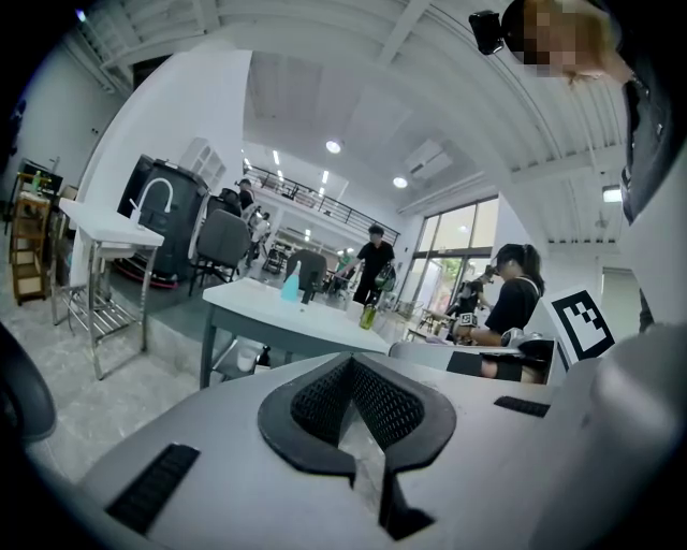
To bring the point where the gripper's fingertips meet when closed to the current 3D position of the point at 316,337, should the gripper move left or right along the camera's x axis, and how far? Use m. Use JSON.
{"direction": "left", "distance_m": 0.114}

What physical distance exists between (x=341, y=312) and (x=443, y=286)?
4.763 m

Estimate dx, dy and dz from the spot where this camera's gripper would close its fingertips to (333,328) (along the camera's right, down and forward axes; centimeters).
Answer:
(-6.4, 15.4, 50.2)

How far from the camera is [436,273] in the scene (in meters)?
5.088

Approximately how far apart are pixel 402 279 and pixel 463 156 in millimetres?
4783

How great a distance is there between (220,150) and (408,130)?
4.937 meters

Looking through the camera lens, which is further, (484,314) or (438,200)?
(438,200)

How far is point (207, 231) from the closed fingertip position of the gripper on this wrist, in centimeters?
152.5

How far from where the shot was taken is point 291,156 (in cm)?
567.6

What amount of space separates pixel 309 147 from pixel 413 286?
6.778 metres

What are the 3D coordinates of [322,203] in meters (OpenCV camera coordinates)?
(-1.059, -3.010, 6.471)

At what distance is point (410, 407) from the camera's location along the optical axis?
6.4 cm

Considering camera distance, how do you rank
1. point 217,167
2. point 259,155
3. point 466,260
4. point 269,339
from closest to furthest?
point 269,339
point 217,167
point 466,260
point 259,155

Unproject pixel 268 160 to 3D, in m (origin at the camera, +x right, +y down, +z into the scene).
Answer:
(-3.389, -4.925, 5.741)

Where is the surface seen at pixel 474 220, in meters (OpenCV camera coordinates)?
(3.807, -1.626, 4.008)

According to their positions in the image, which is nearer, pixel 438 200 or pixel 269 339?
pixel 269 339

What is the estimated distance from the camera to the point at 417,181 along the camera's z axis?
17.870 ft

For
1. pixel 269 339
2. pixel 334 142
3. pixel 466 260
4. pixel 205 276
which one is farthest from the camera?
pixel 334 142

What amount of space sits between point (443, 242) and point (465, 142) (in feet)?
10.451

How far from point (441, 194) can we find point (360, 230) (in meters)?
3.449

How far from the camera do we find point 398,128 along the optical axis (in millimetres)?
3780

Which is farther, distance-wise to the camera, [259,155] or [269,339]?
[259,155]

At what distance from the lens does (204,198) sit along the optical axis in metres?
1.190

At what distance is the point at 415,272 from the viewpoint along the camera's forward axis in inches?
229.32

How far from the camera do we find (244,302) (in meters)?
0.486

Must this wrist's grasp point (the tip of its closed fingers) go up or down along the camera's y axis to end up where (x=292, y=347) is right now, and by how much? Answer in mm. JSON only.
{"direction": "down", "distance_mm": 190}

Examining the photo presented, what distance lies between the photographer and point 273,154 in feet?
18.282
